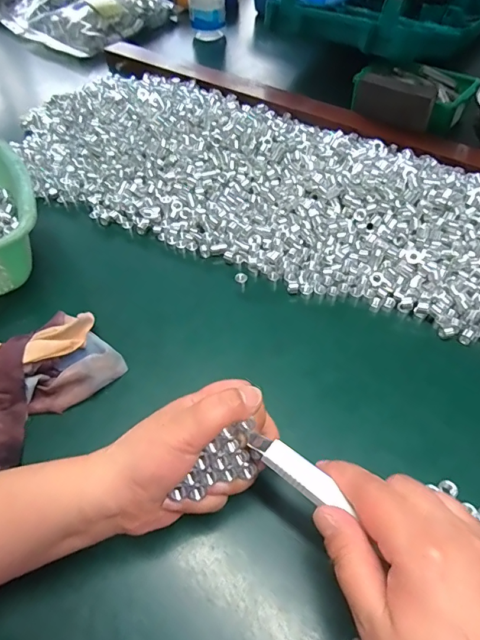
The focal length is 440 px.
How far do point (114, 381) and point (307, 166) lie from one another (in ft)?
0.998

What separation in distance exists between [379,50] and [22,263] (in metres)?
0.551

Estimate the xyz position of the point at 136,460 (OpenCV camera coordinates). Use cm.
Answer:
(-5.8, 7.9, 24.8)

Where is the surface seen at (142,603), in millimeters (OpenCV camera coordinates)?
(-59, 170, 270)

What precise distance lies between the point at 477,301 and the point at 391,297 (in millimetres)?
73

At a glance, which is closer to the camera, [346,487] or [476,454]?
[346,487]

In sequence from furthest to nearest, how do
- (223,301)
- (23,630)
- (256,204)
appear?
(256,204)
(223,301)
(23,630)

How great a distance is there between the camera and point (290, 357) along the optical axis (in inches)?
14.80

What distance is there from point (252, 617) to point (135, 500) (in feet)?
0.329

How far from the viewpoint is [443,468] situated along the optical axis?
0.312m

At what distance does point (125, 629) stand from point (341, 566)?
141 millimetres

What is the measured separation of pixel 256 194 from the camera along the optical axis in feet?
1.564

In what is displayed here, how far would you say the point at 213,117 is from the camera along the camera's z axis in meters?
0.504

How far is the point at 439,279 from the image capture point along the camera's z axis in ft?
1.317

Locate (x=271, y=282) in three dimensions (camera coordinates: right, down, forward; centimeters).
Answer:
(3.1, -3.8, 43.1)

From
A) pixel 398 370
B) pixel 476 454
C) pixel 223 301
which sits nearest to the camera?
pixel 476 454

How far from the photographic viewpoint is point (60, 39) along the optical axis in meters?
0.818

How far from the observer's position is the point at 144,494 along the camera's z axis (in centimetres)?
24.7

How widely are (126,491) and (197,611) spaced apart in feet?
0.290

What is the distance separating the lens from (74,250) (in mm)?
489

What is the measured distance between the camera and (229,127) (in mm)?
494

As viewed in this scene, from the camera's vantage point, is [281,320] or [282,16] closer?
[281,320]

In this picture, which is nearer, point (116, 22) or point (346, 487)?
point (346, 487)
